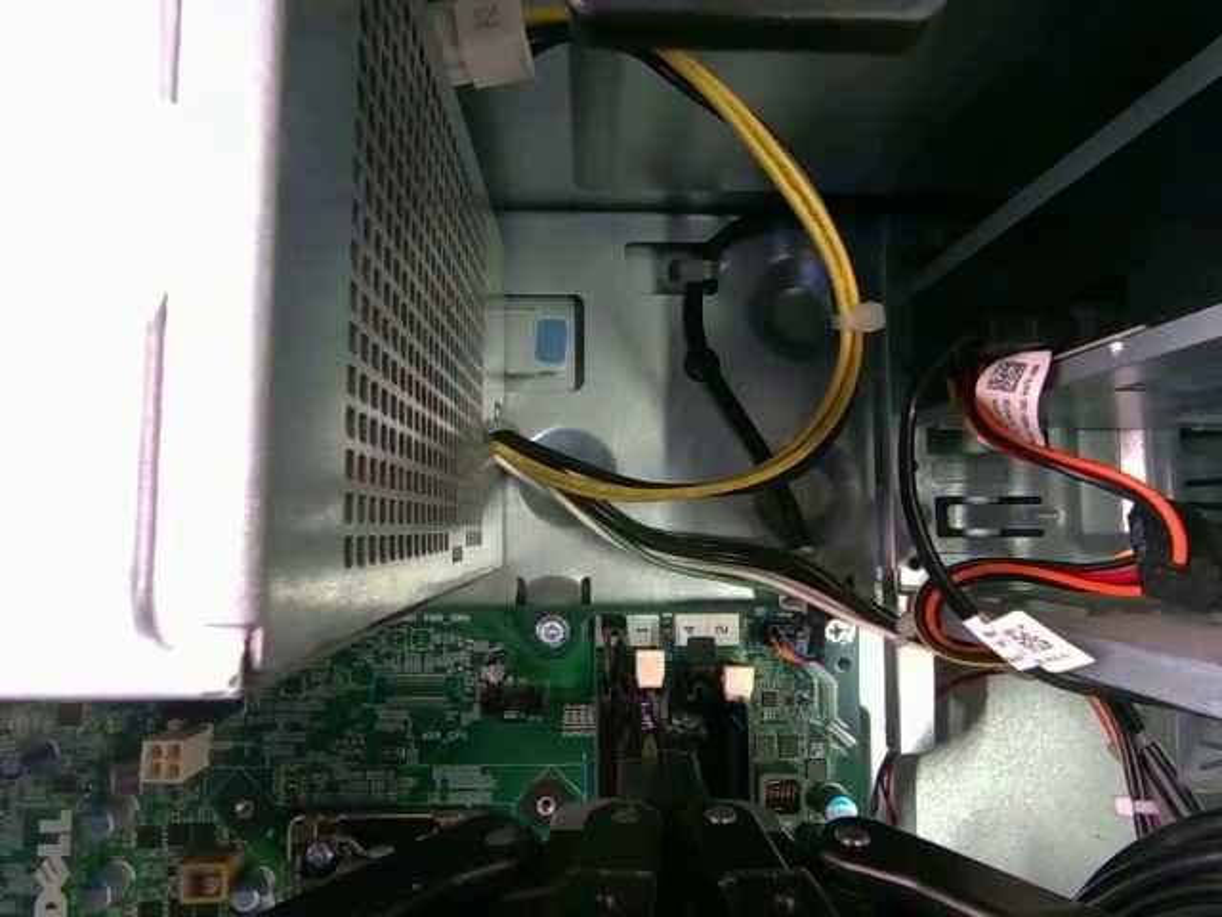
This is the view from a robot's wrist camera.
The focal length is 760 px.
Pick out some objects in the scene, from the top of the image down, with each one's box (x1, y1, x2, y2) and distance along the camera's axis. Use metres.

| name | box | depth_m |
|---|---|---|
| yellow cable | [495, 8, 863, 502] | 0.128 |
| black red cable | [897, 340, 1190, 665] | 0.137 |
| green motherboard | [0, 608, 869, 917] | 0.190 |

